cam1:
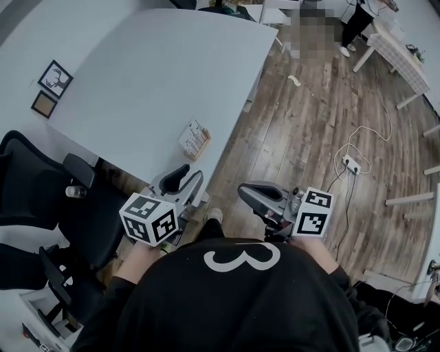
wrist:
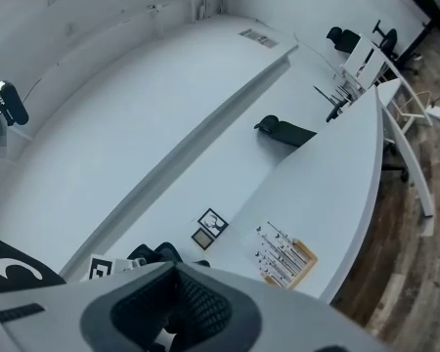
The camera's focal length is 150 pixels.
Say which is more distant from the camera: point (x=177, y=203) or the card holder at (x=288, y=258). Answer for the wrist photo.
point (x=177, y=203)

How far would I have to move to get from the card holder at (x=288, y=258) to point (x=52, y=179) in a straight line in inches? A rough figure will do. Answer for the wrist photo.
69

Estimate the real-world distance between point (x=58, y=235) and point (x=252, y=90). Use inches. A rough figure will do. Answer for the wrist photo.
92

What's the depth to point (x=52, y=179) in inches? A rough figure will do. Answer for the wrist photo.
32

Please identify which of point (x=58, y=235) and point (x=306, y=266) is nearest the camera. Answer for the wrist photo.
point (x=306, y=266)

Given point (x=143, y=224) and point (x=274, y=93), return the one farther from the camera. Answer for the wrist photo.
point (x=274, y=93)

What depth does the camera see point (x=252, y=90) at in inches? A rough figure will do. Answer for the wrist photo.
60

